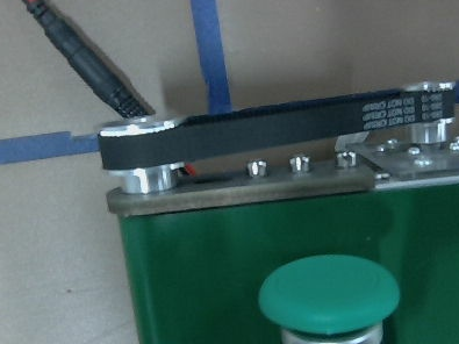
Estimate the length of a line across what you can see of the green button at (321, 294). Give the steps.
Actual span ≈ 3.9 cm
Edges: (259, 294), (399, 294)
Span in the image = 399 − 259 = 140 px
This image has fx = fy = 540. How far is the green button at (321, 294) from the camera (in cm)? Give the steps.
Depth = focal length × actual span ÷ span in the image = 540 × 3.9 ÷ 140 = 15.0 cm
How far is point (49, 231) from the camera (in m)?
0.231
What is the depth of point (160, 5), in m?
0.213
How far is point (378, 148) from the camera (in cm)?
19.0
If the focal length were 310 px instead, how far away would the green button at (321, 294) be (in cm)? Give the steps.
Depth = focal length × actual span ÷ span in the image = 310 × 3.9 ÷ 140 = 8.6 cm
